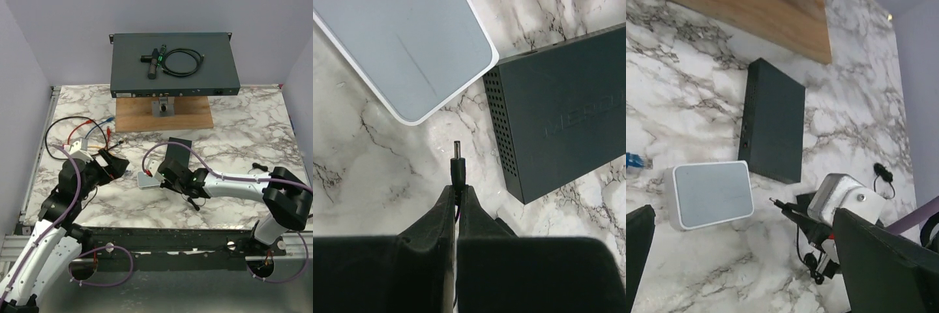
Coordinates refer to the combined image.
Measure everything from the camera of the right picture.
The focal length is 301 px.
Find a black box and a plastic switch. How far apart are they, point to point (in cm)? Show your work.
Black box: pixel (773, 121), depth: about 41.6 cm
Plastic switch: pixel (712, 194), depth: about 33.8 cm
Difference across the image: about 12.2 cm
Depth difference = 41.6 - 33.8 = 7.8 cm
Distance = sqrt(difference across the image^2 + depth difference^2) = sqrt(12.2^2 + 7.8^2) = 14.5 cm
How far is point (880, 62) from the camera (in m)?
0.750
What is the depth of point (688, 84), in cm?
36.3
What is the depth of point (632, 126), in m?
0.309
